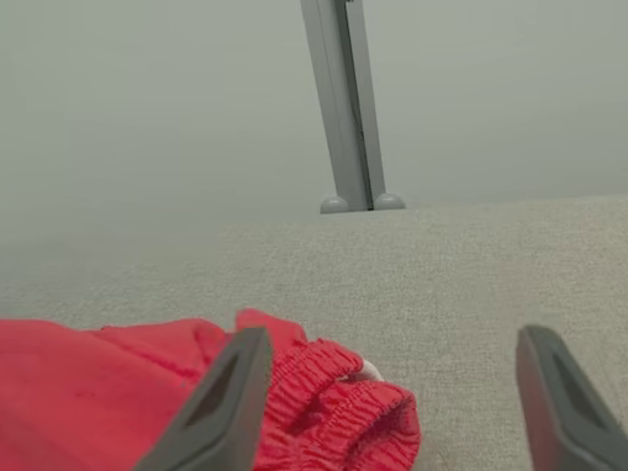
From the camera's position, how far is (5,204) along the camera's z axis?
92.5 centimetres

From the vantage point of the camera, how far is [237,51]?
75.4 cm

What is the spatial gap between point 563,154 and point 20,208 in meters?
0.750

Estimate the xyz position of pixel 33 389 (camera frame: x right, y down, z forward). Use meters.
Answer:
(-0.099, 0.055, 0.222)

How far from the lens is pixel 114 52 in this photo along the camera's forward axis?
0.785 meters

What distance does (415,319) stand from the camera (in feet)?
0.987

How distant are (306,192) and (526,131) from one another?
291 millimetres

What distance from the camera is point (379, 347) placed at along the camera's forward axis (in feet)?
0.939

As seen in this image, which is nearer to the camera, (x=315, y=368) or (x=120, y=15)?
(x=315, y=368)

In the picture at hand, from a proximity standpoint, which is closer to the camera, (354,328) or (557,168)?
(354,328)

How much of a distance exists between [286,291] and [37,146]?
25.30 inches

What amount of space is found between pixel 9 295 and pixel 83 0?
1.541 ft

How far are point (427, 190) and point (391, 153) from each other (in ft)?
0.219

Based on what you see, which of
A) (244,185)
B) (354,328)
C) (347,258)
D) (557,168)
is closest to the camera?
(354,328)

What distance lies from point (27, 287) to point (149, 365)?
24.7 centimetres

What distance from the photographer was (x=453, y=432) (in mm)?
229

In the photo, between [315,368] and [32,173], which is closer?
[315,368]

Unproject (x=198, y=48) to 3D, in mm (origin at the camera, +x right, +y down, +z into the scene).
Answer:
(-136, -219, 763)

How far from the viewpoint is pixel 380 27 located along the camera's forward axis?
0.704m

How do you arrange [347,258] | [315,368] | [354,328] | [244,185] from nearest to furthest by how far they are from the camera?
[315,368], [354,328], [347,258], [244,185]

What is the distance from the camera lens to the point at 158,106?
0.807m

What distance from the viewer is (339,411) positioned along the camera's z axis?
200 mm

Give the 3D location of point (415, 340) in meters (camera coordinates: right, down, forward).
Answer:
(0.048, 0.051, 0.285)
